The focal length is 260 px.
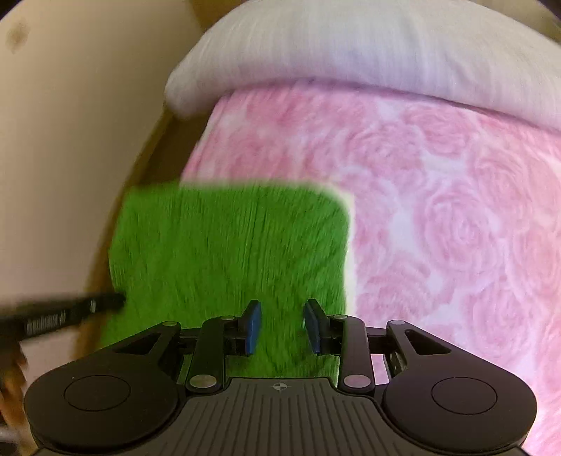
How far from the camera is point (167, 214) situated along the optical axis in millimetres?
219

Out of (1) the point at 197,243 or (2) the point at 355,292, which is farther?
(2) the point at 355,292

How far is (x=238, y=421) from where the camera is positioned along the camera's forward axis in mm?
43

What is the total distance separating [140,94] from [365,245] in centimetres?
146.9

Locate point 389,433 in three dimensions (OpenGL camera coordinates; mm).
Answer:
(22, -41, -38)

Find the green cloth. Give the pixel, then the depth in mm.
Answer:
(228,253), 193 mm

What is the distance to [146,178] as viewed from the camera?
126.0cm

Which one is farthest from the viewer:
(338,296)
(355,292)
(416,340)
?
(355,292)

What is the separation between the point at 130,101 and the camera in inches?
44.02

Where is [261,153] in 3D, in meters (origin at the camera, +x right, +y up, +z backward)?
(-0.026, 0.107, -0.367)

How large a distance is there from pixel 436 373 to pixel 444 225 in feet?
0.869

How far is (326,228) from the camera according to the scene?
208mm

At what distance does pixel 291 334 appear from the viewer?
0.528 feet

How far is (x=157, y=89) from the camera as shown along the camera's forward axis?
1.304m

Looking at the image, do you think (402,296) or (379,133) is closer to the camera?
(402,296)

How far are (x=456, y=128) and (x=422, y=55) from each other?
5.48 inches

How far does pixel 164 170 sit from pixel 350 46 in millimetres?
1166

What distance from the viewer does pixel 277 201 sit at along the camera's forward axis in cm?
21.3
